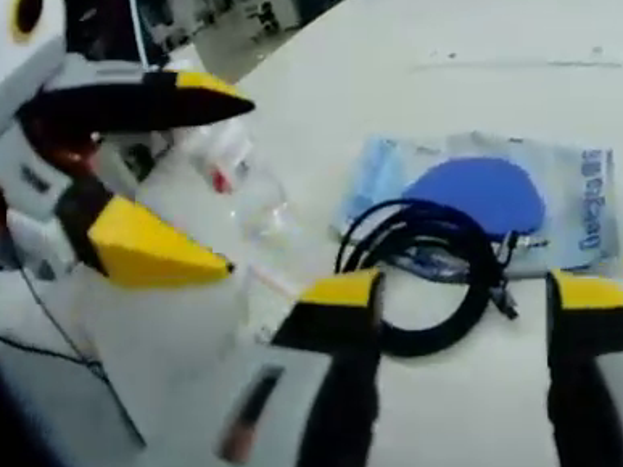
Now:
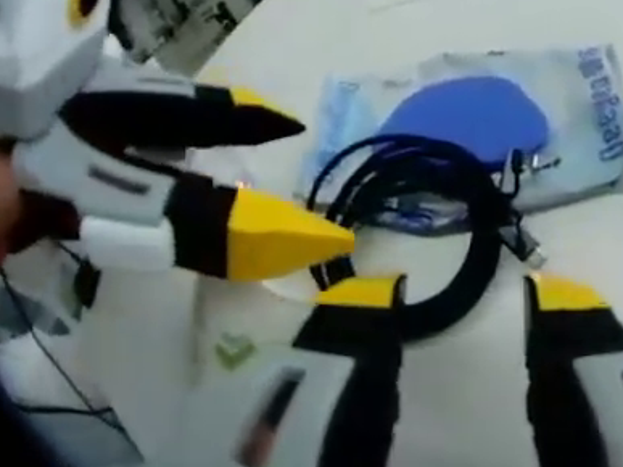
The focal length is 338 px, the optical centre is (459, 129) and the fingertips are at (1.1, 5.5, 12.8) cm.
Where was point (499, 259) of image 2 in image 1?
[485, 310]
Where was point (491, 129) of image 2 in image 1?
[498, 207]
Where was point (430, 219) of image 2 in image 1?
[439, 269]
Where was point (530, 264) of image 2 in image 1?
[508, 318]
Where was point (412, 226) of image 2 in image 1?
[424, 272]
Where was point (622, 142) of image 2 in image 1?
[598, 237]
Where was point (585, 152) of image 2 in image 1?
[569, 239]
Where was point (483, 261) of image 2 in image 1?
[473, 310]
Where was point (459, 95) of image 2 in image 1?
[478, 173]
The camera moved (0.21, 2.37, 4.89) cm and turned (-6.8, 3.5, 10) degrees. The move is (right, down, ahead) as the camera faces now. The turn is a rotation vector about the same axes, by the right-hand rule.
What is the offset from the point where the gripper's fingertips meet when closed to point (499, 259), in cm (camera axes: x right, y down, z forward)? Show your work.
In image 1: (485, 310)
Lens distortion: too large to triangulate
Estimated depth: about 14.7 cm
Right of the camera: about 1.9 cm
Down from the camera: about 6.0 cm
Offset = (right, down, depth) - fingertips = (1.9, 6.0, 14.7) - (1.1, 5.5, 12.8) = (0.8, 0.5, 1.9) cm
Is that point where the fingertips would close? no
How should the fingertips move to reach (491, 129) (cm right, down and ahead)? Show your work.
In image 1: (498, 207)
Lens distortion: too large to triangulate
Estimated depth: about 20.0 cm
Right of the camera = (x - centre x) * depth / focal length = (491 - 459) * 20.0 / 338 = 1.9 cm
Down from the camera = (y - centre y) * depth / focal length = (129 - 129) * 20.0 / 338 = 0.0 cm
Offset = (right, down, depth) - fingertips = (1.9, 0.0, 20.0) - (1.1, 5.5, 12.8) = (0.8, -5.5, 7.2) cm
Is that point where the fingertips would close? no
